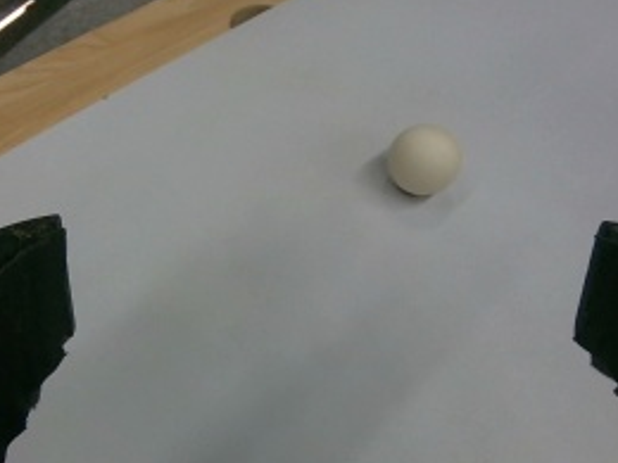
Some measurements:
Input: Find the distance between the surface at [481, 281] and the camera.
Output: 11.0 inches.
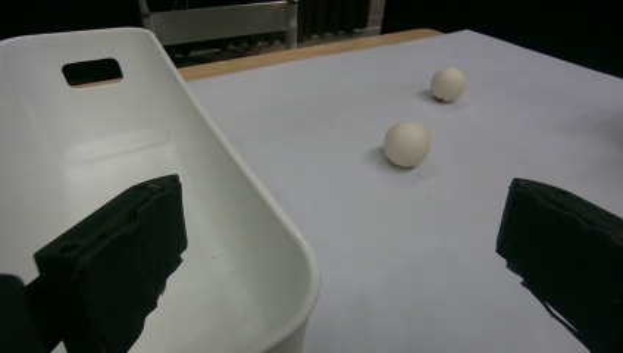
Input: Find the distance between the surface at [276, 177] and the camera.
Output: 10.6 inches.
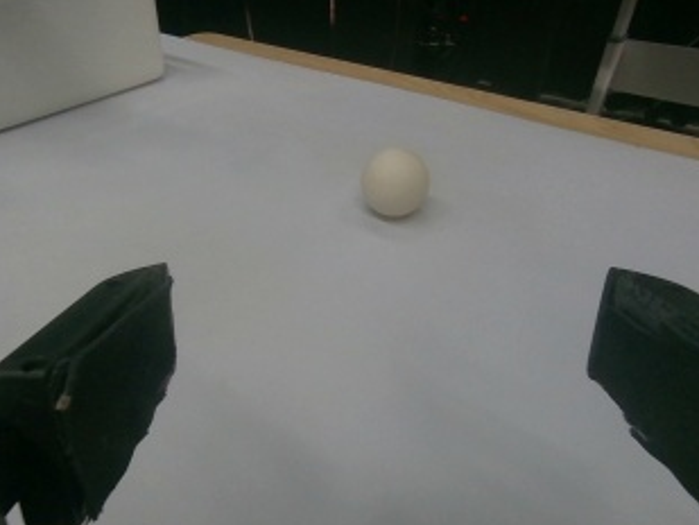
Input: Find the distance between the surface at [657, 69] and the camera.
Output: 58.2 inches.
